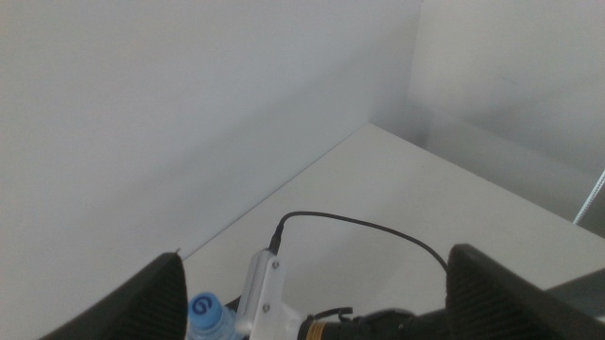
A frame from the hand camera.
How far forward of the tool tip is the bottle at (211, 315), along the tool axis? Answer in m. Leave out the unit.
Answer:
0.233
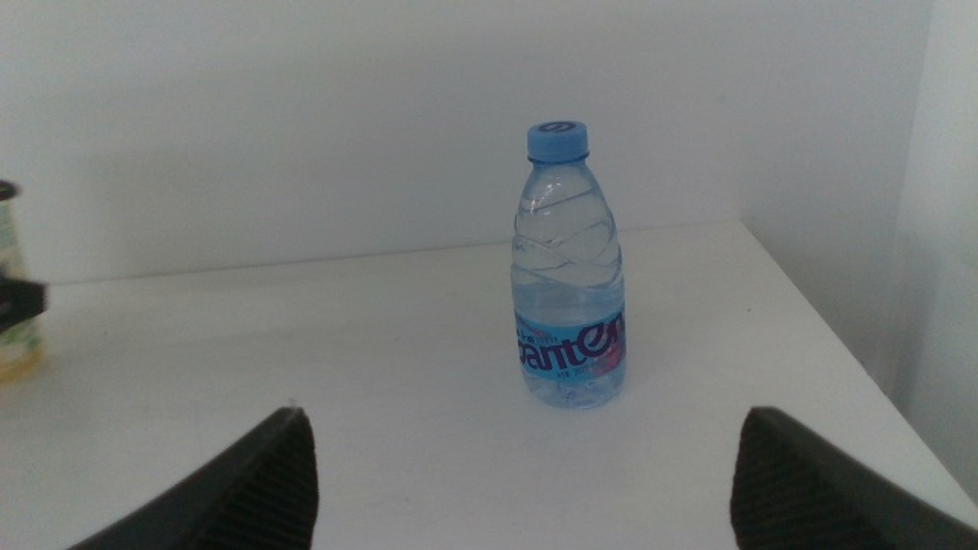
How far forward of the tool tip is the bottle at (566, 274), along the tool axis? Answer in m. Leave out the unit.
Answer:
0.247
